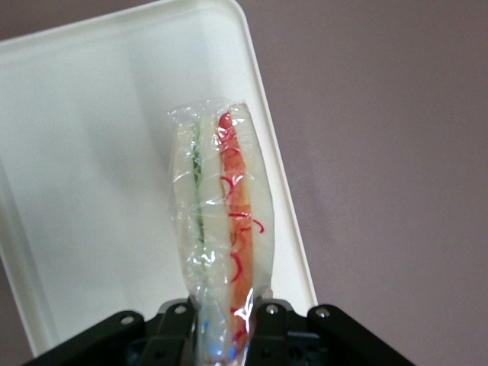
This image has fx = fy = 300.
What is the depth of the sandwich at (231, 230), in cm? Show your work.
Physical size ≈ 4.4 cm
Opposite edges: (179, 239), (273, 223)
Size in the image = sqrt((273 - 179)^2 + (239 - 223)^2) = 95 px
Depth = focal length * physical size / size in the image = 300 * 4.4 / 95 = 13.9 cm
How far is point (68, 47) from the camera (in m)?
0.263
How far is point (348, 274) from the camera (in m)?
0.285
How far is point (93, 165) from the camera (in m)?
0.270
